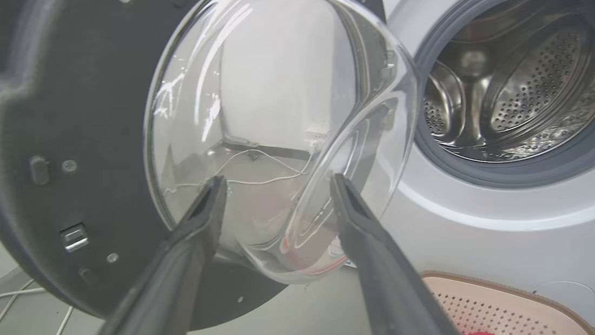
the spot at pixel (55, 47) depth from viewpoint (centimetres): 11.5
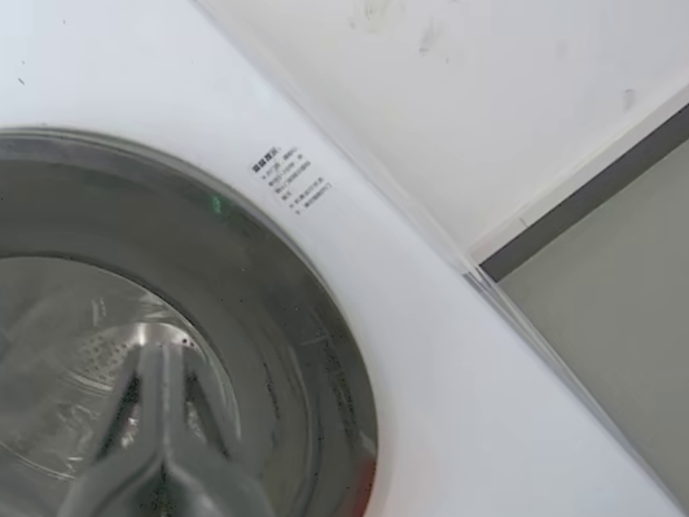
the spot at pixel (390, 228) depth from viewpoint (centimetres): 45.5
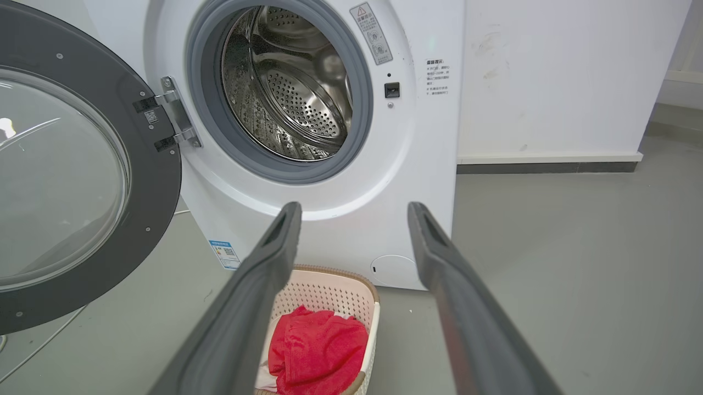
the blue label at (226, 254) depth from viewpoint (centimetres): 73.6
